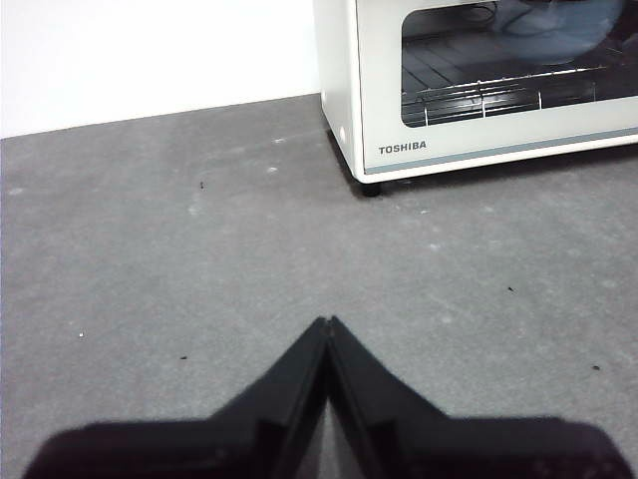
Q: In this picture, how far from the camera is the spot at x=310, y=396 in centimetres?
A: approx. 9.3 centimeters
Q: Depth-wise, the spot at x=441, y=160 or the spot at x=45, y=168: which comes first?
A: the spot at x=441, y=160
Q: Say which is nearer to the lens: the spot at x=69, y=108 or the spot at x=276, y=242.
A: the spot at x=276, y=242
